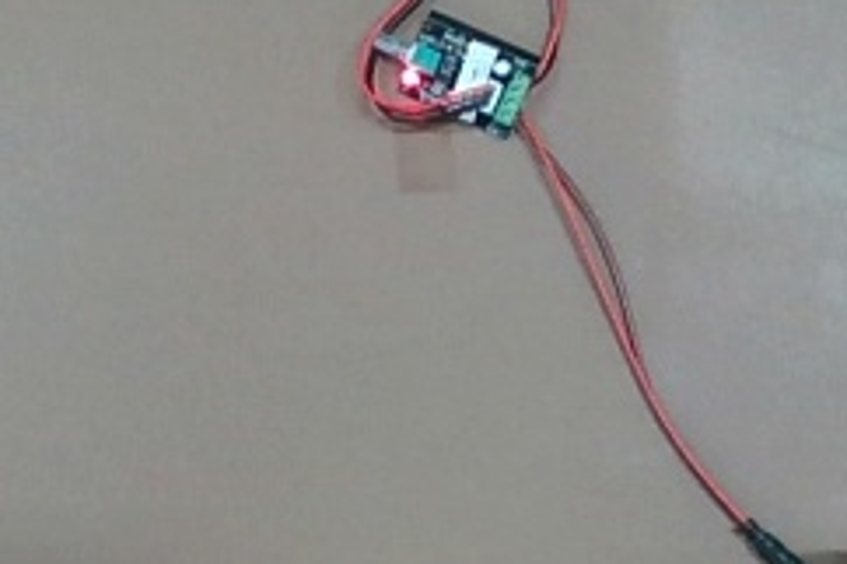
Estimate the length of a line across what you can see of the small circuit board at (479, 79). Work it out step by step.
Real size ≈ 4.9 cm
Edges: (411, 50), (524, 99)
Size in the image = √((524 − 411)² + (99 − 50)²) = 123 px
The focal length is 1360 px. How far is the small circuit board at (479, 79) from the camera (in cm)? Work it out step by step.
Distance = focal length × real size ÷ size in the image = 1360 × 4.9 ÷ 123 = 54.2 cm
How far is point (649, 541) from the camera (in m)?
0.571
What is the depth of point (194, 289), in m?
0.560
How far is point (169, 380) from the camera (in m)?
0.564
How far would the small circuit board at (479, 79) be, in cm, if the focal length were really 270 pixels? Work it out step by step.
Distance = focal length × real size ÷ size in the image = 270 × 4.9 ÷ 123 = 10.8 cm
